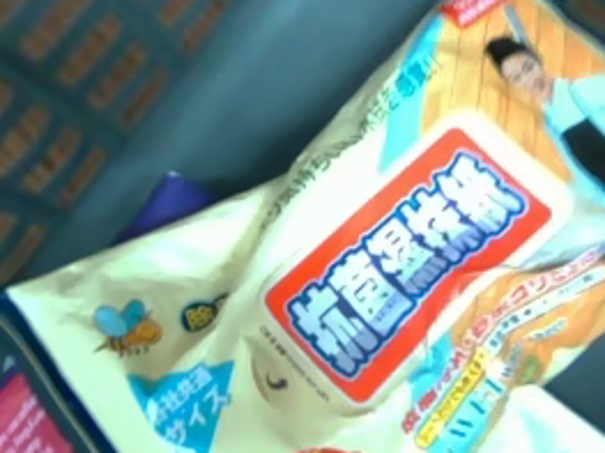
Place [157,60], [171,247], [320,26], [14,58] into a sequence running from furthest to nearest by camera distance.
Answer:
[320,26]
[157,60]
[171,247]
[14,58]

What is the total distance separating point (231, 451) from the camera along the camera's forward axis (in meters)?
0.209

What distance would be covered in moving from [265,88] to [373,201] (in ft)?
0.306

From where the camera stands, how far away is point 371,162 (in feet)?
0.770

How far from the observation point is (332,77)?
0.302 metres

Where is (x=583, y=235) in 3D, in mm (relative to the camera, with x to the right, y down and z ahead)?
(86, 3, 225)

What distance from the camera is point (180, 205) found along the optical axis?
0.256m

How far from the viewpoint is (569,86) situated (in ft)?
0.785

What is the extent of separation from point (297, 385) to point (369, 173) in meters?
0.068

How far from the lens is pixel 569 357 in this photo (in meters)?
0.245

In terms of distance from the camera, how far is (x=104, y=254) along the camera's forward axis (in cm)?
22.7

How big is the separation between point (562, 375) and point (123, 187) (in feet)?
0.608

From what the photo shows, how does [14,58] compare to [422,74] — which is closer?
[14,58]

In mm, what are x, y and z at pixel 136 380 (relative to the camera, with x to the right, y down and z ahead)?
(-46, 42, 210)

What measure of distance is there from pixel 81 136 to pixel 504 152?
0.144 metres

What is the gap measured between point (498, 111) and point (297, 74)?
3.79 inches

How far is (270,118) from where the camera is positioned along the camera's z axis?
0.301 m

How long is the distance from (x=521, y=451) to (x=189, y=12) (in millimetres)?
190

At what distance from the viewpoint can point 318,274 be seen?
22.6 cm

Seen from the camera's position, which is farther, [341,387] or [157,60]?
[157,60]

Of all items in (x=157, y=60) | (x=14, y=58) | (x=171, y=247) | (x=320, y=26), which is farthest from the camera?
(x=320, y=26)

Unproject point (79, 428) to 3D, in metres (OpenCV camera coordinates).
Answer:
(-0.061, 0.056, 0.211)

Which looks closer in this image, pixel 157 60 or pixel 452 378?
pixel 452 378
